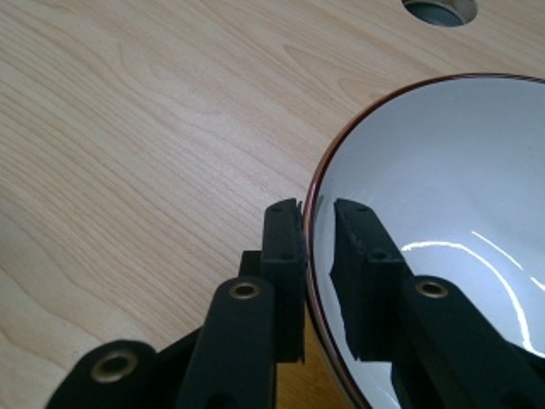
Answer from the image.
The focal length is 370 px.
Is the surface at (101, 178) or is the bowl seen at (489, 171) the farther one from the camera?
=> The surface at (101, 178)
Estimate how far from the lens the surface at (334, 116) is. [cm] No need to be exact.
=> 19 centimetres
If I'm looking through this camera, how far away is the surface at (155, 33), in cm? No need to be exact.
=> 22 centimetres
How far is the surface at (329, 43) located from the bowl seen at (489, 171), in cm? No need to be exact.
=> 12 centimetres
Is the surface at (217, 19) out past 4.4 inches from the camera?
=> Yes
